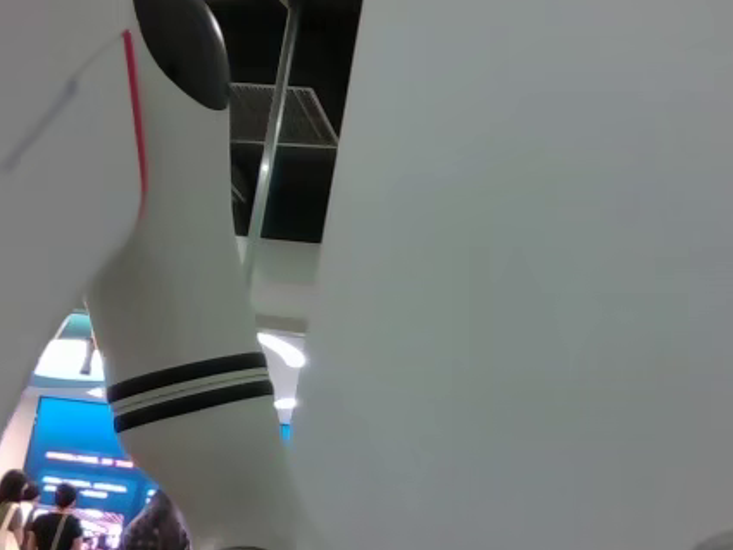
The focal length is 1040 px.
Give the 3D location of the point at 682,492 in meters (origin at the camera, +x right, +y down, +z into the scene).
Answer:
(0.221, 0.152, 0.712)

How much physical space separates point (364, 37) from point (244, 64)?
3.006m

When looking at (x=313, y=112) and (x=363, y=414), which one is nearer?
(x=363, y=414)

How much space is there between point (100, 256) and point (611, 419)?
1.553 feet

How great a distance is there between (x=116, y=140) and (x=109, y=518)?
5502 millimetres

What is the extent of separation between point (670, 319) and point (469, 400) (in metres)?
0.158

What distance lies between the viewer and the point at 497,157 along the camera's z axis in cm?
81.5

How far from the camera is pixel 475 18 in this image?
85.2 cm

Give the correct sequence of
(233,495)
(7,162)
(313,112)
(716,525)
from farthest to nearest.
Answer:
(313,112)
(716,525)
(233,495)
(7,162)

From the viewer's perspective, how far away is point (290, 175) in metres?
4.057

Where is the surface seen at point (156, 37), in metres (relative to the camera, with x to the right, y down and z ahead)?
(-0.079, -0.090, 0.412)

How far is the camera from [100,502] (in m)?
5.592

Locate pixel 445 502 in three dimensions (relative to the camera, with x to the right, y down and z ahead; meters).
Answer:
(0.058, 0.167, 0.755)

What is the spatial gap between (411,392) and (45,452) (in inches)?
210.78

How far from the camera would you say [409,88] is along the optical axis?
85.0 cm

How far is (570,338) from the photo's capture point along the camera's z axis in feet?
2.498

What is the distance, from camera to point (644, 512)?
0.715 m

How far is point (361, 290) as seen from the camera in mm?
815

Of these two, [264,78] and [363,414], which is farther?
[264,78]

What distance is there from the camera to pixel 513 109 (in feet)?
2.698

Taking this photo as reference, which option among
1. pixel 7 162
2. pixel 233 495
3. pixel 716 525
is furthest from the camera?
pixel 716 525

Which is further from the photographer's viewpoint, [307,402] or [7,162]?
[307,402]

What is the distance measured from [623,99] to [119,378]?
495 mm
